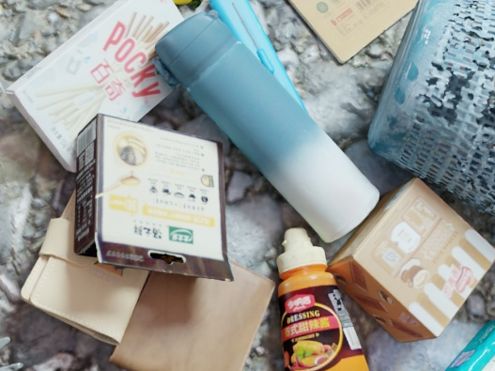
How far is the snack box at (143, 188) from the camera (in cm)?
66.6
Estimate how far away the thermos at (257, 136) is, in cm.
71.5
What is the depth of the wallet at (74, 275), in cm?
66.9
